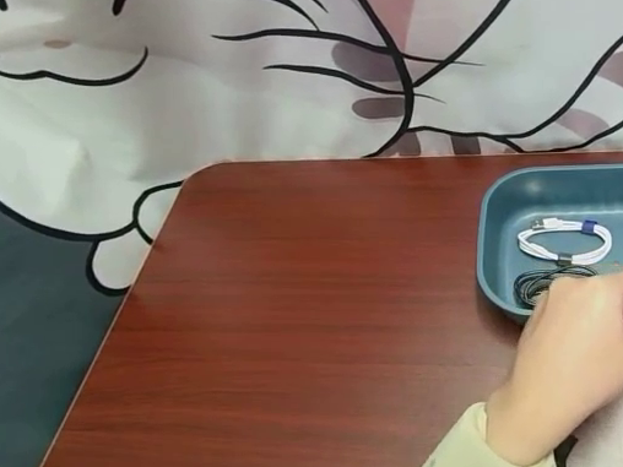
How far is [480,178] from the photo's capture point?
2.018 feet

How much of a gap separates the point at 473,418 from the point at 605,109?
1.184ft

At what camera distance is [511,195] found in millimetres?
511

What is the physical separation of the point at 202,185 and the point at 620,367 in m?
0.573

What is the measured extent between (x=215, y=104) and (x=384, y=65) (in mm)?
197

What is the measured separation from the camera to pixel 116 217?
655 millimetres

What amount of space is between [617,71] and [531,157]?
15.7 cm

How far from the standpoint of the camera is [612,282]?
314 millimetres

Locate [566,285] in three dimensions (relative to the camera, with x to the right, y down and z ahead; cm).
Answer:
(15.1, 3.7, 32.5)

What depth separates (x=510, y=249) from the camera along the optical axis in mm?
521

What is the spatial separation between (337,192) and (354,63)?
0.197m

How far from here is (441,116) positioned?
22.31 inches

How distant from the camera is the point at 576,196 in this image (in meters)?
0.514

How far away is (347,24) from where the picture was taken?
485 millimetres

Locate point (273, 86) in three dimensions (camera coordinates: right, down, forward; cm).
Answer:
(-3.6, -16.2, 60.3)

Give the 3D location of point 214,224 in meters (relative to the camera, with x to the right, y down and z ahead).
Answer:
(-0.101, -0.013, 0.704)

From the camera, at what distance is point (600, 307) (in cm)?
30.6
